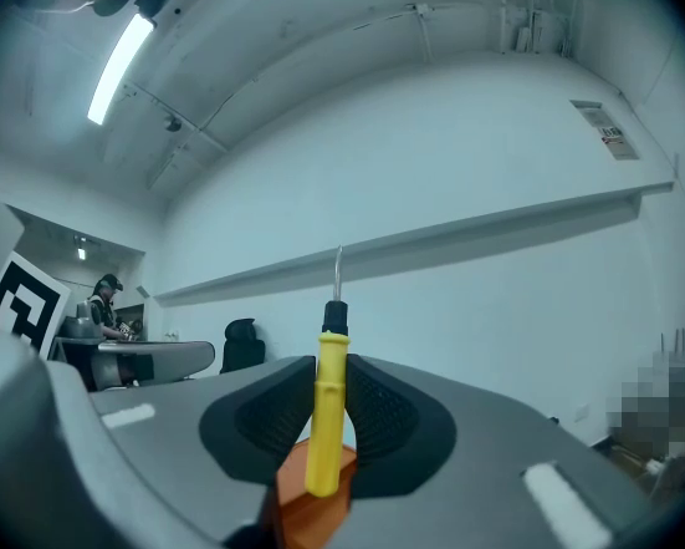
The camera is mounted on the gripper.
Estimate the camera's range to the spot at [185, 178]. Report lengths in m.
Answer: 1.94
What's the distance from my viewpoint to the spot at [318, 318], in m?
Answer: 1.10
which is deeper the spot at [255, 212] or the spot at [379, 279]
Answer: spot at [255, 212]
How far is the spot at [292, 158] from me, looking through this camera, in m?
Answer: 1.25
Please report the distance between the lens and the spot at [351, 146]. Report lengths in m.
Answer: 1.06
